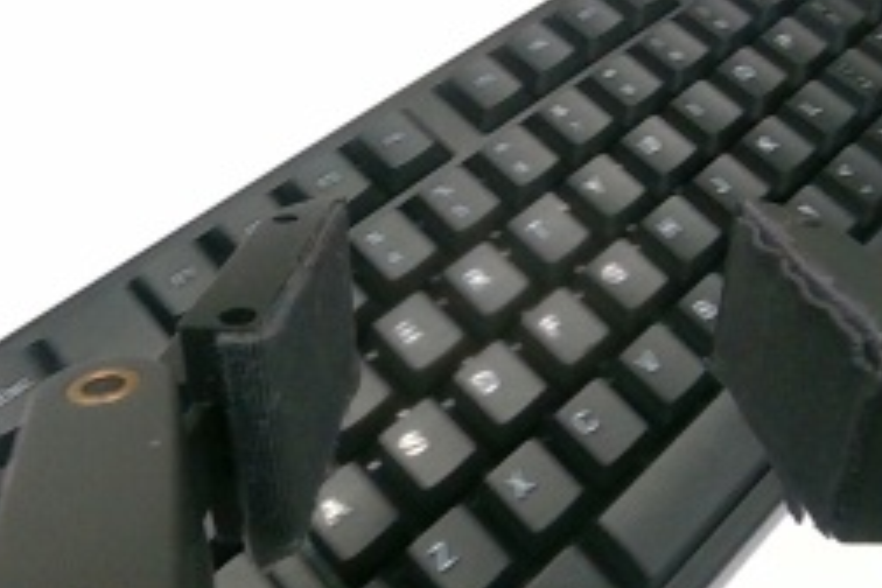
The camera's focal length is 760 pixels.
- estimated width of the letter keys at column 540, row 330: 1.5 cm
- lens-to-letter keys at column 540, row 330 distance: 15.6 cm
